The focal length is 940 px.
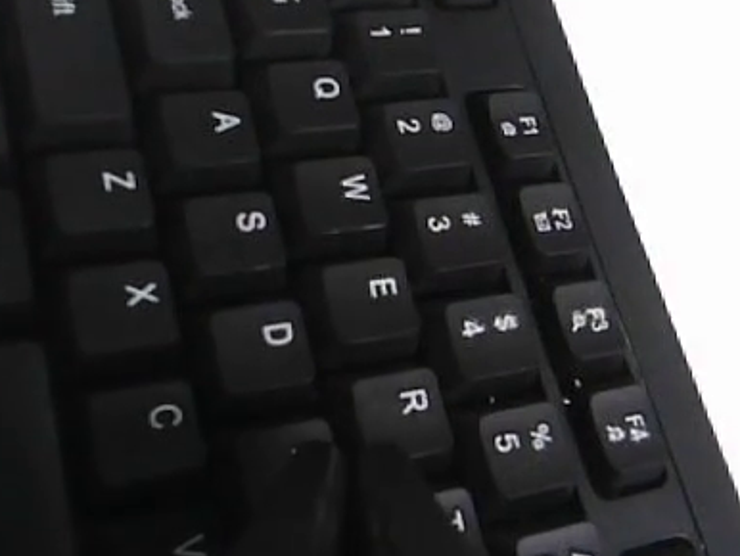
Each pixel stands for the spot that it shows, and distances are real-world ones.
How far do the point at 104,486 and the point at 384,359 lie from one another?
4.8 centimetres

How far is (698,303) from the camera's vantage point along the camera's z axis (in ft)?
0.661

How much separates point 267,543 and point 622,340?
9.4 cm

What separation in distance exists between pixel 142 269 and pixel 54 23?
0.044 metres

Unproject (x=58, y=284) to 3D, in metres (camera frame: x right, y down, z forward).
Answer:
(-0.045, 0.001, 0.137)

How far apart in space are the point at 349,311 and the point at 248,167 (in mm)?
29

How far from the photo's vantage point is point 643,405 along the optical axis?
0.160m

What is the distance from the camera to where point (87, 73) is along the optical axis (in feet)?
0.491

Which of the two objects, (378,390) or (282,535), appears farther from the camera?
(378,390)

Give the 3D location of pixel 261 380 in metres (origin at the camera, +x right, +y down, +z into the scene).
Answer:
(-0.016, 0.015, 0.140)

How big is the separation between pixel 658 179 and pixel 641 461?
0.077m

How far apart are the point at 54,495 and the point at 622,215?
111 mm

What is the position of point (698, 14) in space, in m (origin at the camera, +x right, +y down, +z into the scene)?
(0.079, -0.064, 0.235)

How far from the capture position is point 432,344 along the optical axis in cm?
15.4

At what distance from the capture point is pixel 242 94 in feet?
0.518

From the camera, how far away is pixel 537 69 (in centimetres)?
18.4

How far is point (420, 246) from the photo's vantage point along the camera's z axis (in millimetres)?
158

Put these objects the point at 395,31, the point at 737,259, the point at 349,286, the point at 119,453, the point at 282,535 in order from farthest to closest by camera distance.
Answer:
the point at 737,259
the point at 395,31
the point at 349,286
the point at 119,453
the point at 282,535

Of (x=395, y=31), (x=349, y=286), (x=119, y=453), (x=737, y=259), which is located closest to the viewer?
(x=119, y=453)

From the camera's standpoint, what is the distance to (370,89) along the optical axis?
0.168 m

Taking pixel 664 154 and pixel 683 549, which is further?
pixel 664 154

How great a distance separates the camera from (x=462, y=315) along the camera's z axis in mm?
155
